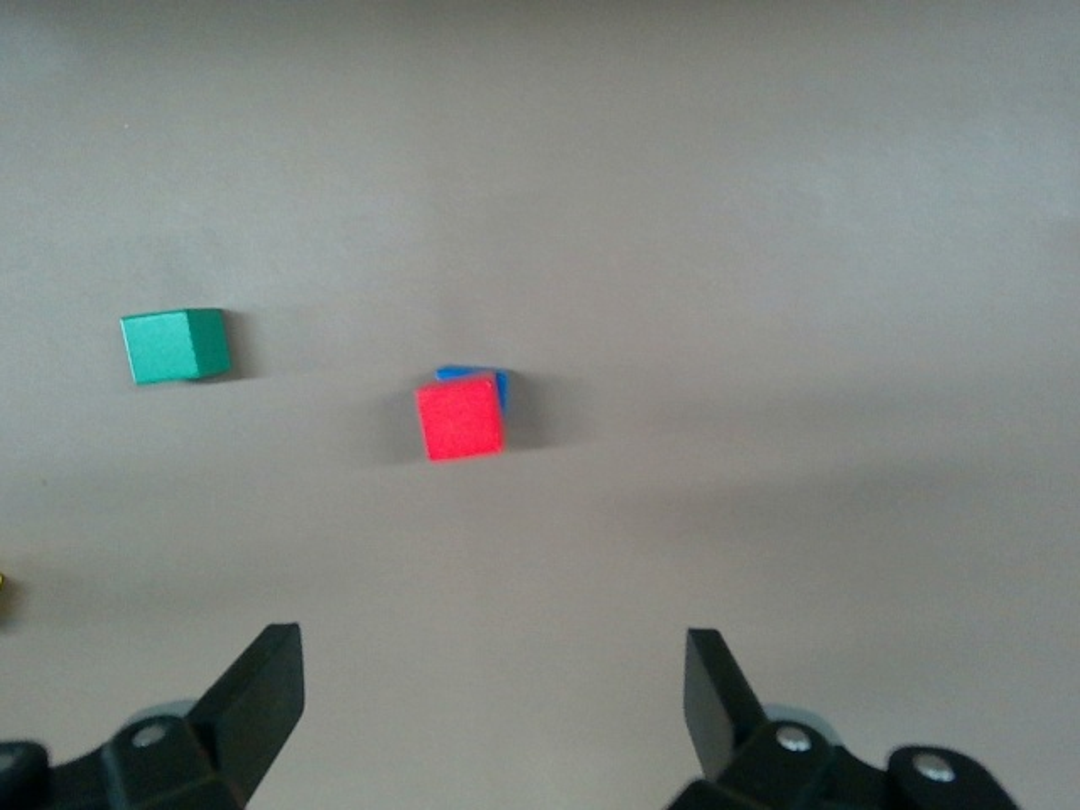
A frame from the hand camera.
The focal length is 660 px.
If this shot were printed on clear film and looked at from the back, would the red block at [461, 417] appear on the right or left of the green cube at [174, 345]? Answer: left
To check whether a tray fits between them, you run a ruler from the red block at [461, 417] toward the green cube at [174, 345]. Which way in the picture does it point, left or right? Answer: left
